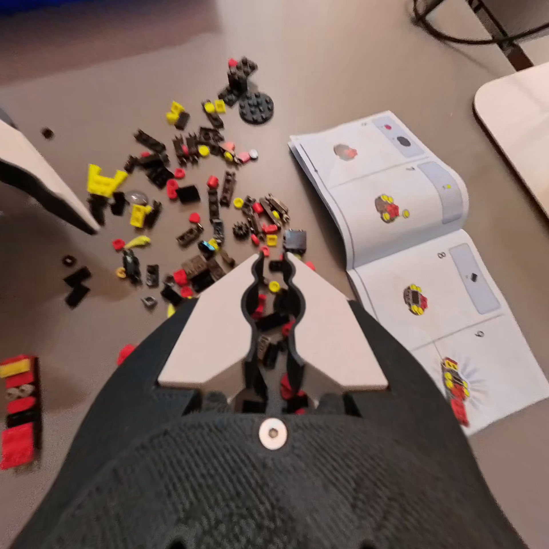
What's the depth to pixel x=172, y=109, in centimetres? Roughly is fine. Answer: 21 centimetres
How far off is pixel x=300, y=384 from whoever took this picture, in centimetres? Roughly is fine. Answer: 8 centimetres
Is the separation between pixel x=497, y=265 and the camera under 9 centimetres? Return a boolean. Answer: false
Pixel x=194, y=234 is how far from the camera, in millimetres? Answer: 180 millimetres
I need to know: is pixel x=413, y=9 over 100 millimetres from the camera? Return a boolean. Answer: true
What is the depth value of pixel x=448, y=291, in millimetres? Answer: 177 millimetres
